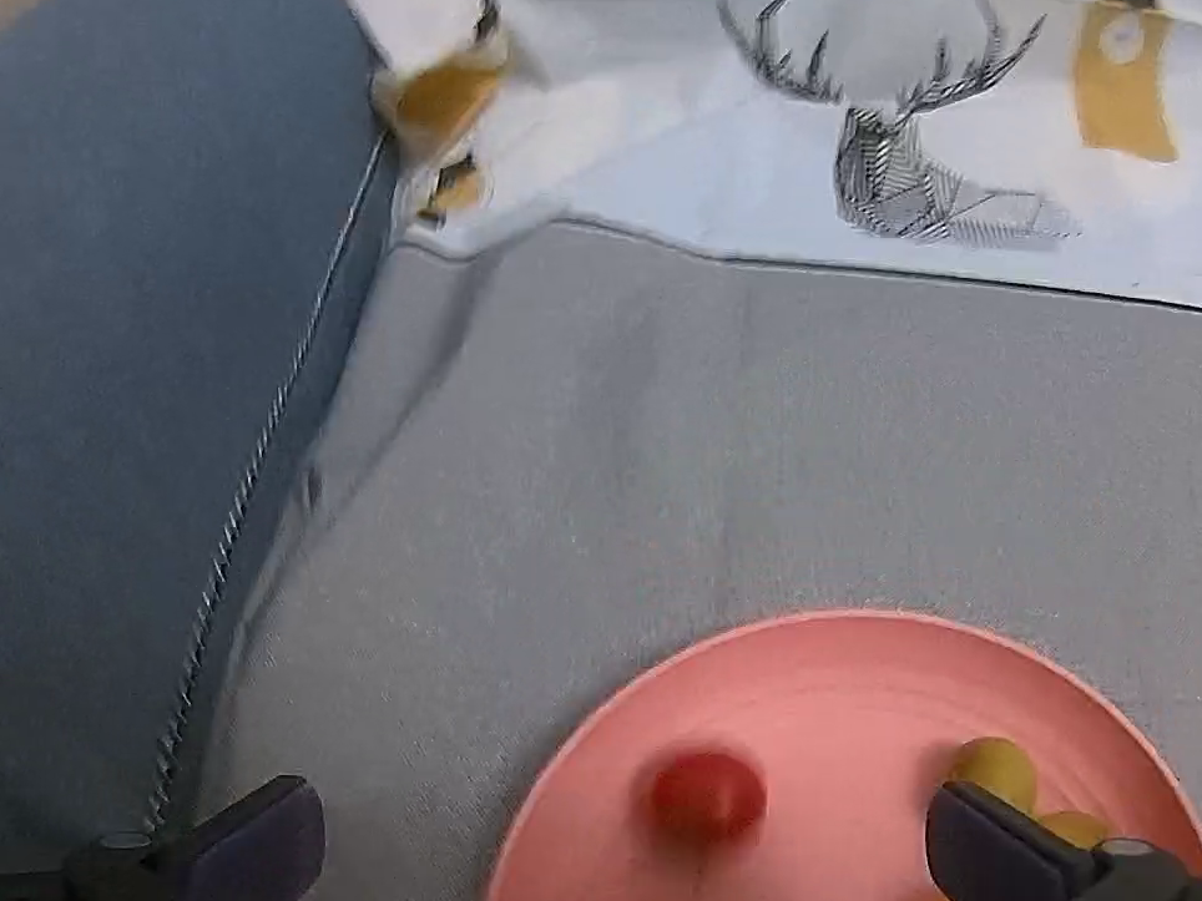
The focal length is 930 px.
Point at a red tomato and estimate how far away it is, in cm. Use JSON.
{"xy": [707, 800], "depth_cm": 23.1}
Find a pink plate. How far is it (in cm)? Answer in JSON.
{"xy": [853, 710], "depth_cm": 25.7}
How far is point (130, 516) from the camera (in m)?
0.22
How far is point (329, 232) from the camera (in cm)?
35.0
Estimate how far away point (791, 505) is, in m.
0.32
